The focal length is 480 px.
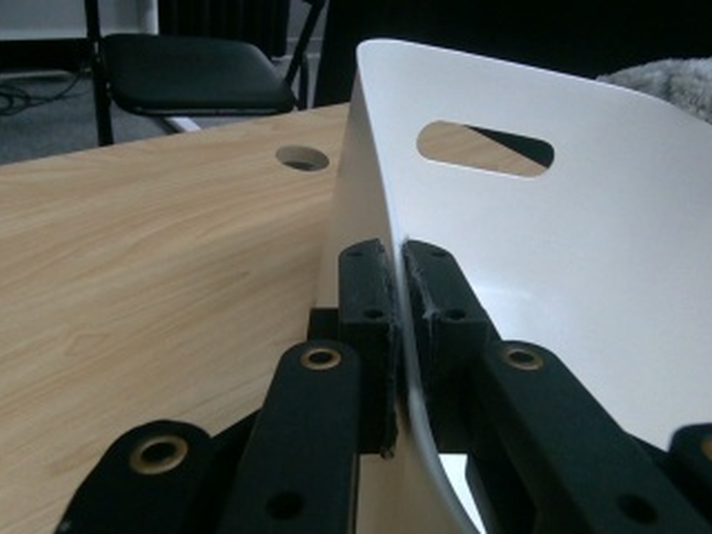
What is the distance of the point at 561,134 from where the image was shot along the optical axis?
283mm

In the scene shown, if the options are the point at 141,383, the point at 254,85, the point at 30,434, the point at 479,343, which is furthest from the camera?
the point at 254,85

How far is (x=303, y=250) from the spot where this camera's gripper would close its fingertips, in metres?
0.231

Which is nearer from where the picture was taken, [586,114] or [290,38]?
[586,114]

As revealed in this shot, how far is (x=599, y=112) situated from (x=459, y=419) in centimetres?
25.8

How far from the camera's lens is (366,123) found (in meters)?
0.186

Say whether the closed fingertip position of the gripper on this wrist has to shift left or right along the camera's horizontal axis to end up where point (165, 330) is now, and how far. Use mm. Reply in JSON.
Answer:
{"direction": "left", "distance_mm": 111}

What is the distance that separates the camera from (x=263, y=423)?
0.061 m

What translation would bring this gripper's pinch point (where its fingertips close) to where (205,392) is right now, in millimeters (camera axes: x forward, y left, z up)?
(121, 81, -54)

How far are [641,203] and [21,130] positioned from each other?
177.2 centimetres

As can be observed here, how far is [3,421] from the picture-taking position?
0.203 metres

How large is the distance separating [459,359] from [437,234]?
0.227 metres

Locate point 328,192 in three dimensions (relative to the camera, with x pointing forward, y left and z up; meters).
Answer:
(0.407, 0.024, 0.063)

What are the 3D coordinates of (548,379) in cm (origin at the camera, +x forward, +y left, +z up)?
(6.9, -2.7, -1.6)

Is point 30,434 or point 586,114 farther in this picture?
point 586,114

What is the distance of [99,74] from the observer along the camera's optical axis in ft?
3.046

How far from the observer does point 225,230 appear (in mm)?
339

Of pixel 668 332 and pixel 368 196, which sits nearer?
pixel 368 196

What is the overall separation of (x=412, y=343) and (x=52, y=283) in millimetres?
257

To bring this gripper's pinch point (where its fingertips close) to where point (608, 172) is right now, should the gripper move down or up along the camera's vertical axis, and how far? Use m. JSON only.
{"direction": "up", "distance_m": 0.064}

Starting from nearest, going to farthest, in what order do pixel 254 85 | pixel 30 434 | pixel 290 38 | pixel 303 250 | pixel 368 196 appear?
pixel 368 196
pixel 30 434
pixel 303 250
pixel 254 85
pixel 290 38

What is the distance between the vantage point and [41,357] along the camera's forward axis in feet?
0.756

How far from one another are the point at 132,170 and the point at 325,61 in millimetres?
1204

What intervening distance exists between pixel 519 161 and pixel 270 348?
0.399m

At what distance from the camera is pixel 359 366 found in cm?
7.2

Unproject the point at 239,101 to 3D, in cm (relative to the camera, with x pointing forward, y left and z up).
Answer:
(97.9, 23.8, 33.7)

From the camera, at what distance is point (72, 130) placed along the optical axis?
1553 mm
